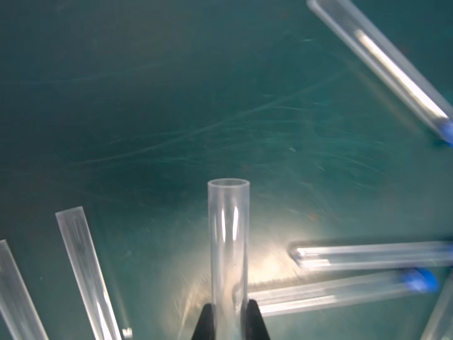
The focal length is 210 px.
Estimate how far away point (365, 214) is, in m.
0.17
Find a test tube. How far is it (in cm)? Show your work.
Pixel: (329, 4)
Endpoints: (380, 78), (403, 55)
Size in the image = √((403 − 380)² + (78 − 55)²) = 33 px
True size ≈ 2.4 cm
Distance = focal length × true size ÷ size in the image = 210 × 2.4 ÷ 33 = 15.3 cm
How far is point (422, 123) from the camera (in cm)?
16.9
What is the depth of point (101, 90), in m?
0.14
